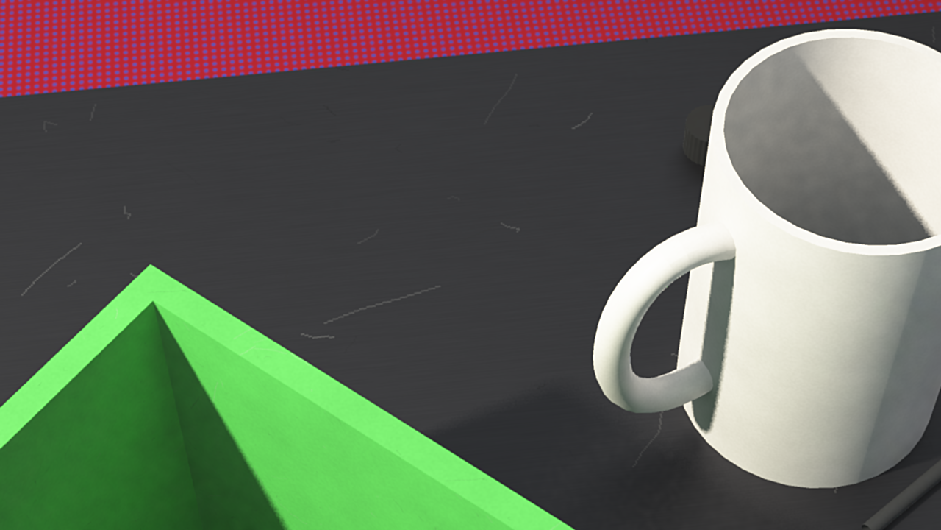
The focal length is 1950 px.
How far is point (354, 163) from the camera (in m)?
0.643
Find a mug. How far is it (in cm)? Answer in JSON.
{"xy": [789, 301], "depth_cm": 50.4}
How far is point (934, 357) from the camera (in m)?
0.532
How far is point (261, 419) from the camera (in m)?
0.467
